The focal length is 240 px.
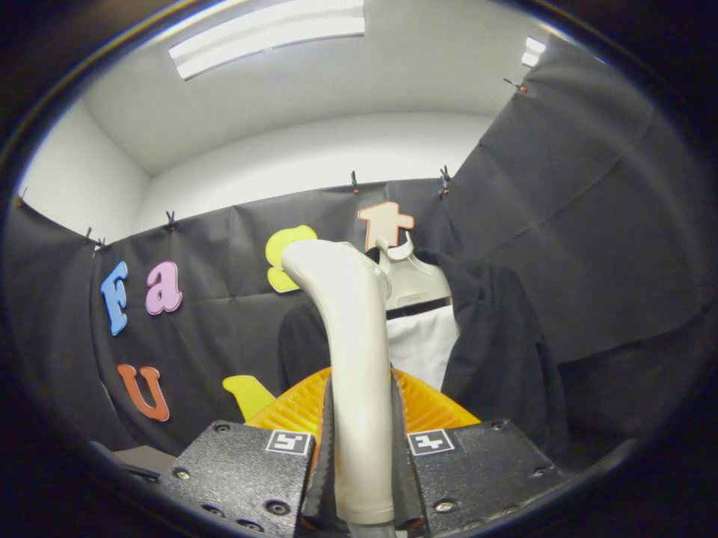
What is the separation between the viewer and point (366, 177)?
906 mm

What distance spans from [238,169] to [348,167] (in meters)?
0.60

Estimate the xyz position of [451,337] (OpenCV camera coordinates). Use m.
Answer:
(0.122, 0.104, 0.291)

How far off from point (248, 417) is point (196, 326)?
13.74 inches

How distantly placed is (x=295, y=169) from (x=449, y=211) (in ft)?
2.32

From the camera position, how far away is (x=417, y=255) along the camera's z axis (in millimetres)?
375

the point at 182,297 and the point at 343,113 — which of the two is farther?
the point at 343,113

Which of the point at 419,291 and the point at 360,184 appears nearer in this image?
the point at 419,291

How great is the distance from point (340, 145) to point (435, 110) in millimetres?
886

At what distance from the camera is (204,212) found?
0.75 metres

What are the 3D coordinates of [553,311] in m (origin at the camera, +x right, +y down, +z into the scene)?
(0.462, 0.114, 0.426)

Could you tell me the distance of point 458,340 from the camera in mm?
281

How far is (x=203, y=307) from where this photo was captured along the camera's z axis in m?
0.62

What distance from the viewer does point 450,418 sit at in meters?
0.08

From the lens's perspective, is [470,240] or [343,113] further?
[343,113]

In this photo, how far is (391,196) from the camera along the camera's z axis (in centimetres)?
86.0

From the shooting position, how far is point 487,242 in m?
0.66

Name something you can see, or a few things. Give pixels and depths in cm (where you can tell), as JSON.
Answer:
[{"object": "white inner garment", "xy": [424, 345], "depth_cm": 29.3}, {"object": "pale hanger", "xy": [411, 279]}, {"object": "dark jacket", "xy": [501, 351], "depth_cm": 26.7}, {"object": "garment steamer", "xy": [352, 329]}]
